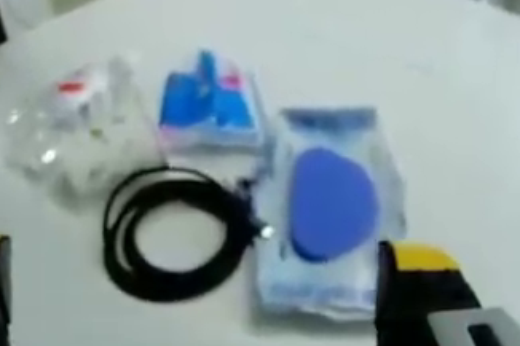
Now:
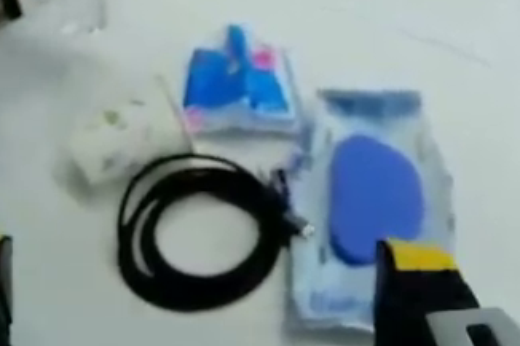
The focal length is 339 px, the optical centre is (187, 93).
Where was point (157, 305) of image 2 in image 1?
[137, 297]
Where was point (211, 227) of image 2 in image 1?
[184, 229]
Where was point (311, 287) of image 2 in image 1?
[273, 280]
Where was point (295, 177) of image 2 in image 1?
[258, 186]
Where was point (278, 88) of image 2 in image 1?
[244, 107]
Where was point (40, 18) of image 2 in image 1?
[25, 43]
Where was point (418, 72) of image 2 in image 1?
[382, 88]
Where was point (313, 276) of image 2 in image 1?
[274, 270]
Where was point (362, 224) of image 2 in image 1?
[320, 225]
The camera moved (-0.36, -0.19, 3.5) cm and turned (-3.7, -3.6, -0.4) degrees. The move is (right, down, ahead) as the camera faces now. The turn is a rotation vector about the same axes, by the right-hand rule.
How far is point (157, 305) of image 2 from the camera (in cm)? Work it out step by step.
Same point in image 1: (137, 297)
Lens distortion: too large to triangulate
Depth ≈ 17.5 cm
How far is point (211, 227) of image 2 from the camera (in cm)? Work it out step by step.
Same point in image 1: (184, 229)
Lens distortion: too large to triangulate
Depth ≈ 21.8 cm
